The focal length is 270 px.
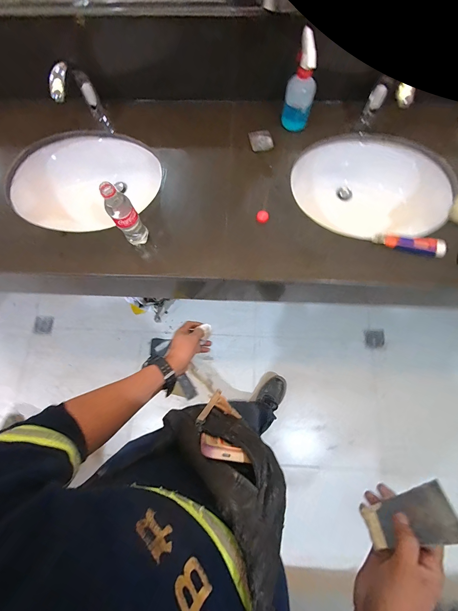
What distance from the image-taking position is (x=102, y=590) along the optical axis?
0.15m

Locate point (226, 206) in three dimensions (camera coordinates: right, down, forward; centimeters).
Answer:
(-0.7, -26.5, 72.4)

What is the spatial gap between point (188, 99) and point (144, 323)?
3.443 feet

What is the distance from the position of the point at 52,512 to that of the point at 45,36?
1.12m

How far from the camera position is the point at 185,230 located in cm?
72.2

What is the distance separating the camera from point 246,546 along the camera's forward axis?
253 mm

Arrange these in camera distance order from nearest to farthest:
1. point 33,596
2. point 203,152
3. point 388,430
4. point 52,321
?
point 33,596 → point 203,152 → point 388,430 → point 52,321

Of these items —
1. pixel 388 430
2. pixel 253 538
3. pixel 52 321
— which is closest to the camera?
pixel 253 538

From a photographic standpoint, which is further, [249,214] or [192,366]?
[192,366]

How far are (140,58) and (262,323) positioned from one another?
1.13 m

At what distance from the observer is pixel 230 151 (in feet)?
2.54

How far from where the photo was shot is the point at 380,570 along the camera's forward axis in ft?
1.00

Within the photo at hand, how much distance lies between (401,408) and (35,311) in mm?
2046

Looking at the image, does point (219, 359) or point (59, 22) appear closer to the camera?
point (59, 22)

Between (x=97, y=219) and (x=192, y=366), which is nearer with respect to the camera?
(x=97, y=219)

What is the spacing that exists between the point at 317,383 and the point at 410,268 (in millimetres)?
842

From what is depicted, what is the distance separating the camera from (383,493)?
35.7cm

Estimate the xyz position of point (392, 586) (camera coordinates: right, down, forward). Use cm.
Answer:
(17.5, 30.2, 29.0)

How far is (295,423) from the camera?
136.0 centimetres

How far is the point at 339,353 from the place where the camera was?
138.5 centimetres

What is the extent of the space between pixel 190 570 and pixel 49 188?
3.610 feet

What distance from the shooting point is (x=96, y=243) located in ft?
2.34

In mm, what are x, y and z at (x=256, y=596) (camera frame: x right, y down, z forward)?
(23, 240, 222)
